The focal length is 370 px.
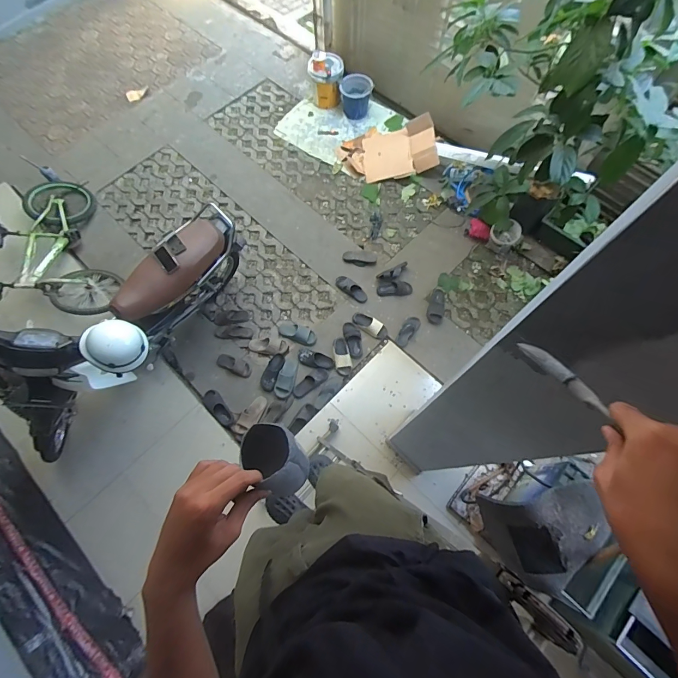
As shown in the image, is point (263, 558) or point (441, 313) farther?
point (441, 313)

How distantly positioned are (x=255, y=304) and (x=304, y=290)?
1.189 ft

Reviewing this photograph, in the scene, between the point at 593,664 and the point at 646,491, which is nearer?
the point at 646,491

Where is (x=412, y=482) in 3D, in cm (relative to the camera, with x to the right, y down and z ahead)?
(42.2, 82.8, 212.6)

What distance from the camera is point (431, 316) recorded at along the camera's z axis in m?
2.53

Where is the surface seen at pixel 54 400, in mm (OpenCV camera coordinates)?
(-1333, 290, 1730)

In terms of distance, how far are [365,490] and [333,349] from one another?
5.647 ft

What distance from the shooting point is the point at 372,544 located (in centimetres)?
54.3

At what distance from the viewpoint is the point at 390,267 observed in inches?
104.09

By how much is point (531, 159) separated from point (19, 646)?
2860 millimetres

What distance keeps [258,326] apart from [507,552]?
1.86m

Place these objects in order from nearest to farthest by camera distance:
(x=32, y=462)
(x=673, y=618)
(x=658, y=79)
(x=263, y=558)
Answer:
1. (x=673, y=618)
2. (x=263, y=558)
3. (x=658, y=79)
4. (x=32, y=462)

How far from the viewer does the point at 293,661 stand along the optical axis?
1.269ft

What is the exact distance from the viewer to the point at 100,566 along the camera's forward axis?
1885 mm

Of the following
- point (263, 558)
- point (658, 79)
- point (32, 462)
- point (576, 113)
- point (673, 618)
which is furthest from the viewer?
point (32, 462)

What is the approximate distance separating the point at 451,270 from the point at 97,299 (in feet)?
7.77

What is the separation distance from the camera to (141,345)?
158.4 centimetres

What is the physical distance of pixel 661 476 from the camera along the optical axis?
0.26 meters

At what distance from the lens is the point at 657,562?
9.57 inches

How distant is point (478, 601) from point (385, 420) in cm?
183.3

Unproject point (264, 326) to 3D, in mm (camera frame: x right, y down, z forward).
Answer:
(-510, -87, 2510)

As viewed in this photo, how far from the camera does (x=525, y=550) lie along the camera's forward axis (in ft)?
5.08

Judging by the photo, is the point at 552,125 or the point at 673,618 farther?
the point at 552,125
